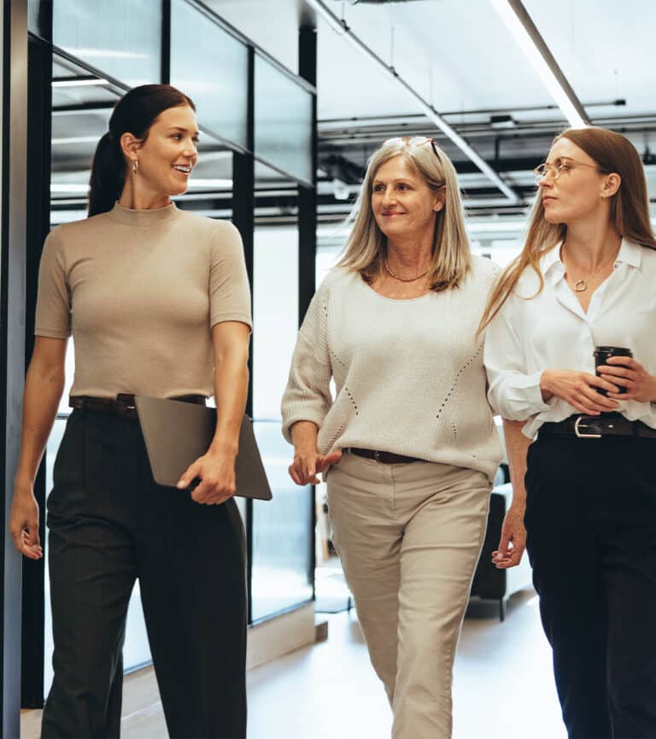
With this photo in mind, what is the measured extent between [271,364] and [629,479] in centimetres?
358

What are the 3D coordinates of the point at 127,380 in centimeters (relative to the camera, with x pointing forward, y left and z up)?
(231, 40, -2)

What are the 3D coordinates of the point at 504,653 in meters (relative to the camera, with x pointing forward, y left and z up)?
(5.64, -0.86, -1.38)

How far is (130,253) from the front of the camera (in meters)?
2.40

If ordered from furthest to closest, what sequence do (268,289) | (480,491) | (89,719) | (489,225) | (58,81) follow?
(489,225) > (268,289) > (58,81) > (480,491) > (89,719)

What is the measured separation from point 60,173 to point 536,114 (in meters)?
6.91

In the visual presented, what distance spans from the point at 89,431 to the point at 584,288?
1125 mm

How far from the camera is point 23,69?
9.22 ft

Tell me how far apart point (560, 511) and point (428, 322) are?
535 mm

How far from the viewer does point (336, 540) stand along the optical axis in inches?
111

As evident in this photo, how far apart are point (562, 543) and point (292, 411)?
0.76 meters

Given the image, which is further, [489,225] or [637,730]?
[489,225]

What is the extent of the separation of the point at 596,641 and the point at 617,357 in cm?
66

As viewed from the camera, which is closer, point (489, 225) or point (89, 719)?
point (89, 719)

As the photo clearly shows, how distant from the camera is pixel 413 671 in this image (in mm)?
2484

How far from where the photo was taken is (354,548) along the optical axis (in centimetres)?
274

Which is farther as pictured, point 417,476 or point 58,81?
point 58,81

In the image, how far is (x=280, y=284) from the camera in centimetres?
595

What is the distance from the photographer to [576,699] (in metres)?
2.57

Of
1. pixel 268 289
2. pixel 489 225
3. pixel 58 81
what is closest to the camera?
pixel 58 81

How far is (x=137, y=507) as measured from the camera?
2285 millimetres

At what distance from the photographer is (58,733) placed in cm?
226

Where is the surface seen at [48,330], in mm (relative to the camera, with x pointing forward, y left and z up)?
(2447, 592, 83)
